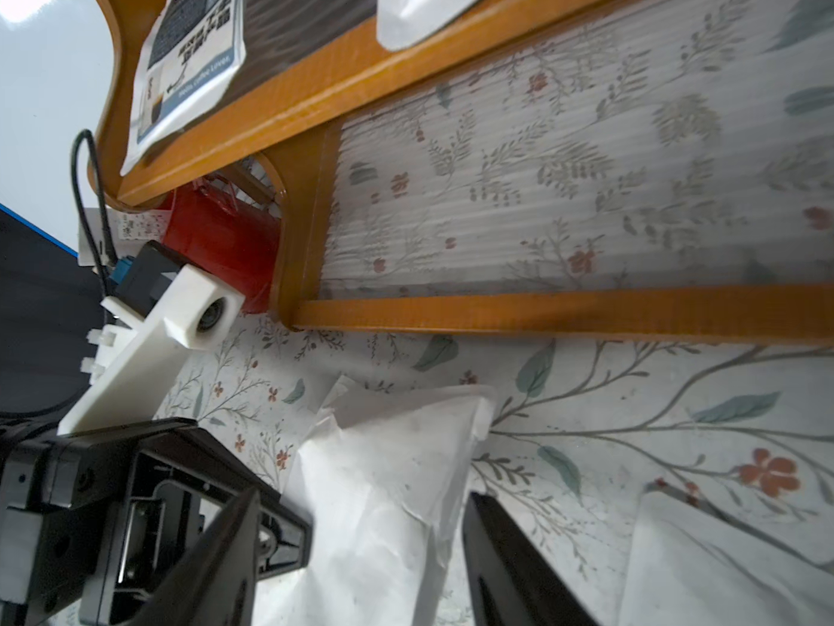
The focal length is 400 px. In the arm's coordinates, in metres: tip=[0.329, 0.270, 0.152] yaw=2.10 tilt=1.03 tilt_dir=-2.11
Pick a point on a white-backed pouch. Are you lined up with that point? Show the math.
White-backed pouch: at (190, 61)
Spot straight below the gripper: (463, 503)
Gap right in the picture ≈ -0.074 m
Gap up in the picture ≈ 0.163 m
Picture right, in the arm's axes = (cos(yaw), sin(yaw)) = (cos(2.10), sin(2.10)) = (-0.505, 0.863)
Picture up, in the arm's axes = (-sin(yaw), cos(yaw)) = (-0.863, -0.505)
Move = gap right × picture right + gap up × picture up = -0.074 × (-0.505, 0.863) + 0.163 × (-0.863, -0.505) = (-0.103, -0.146) m
Goal = tip + move = (0.329, 0.270) + (-0.103, -0.146) = (0.226, 0.124) m
Length of the move = √((-0.103)² + (-0.146)²) = 0.179 m
Lined up (within 0.02 m)? 0.179 ≥ 0.02, so no
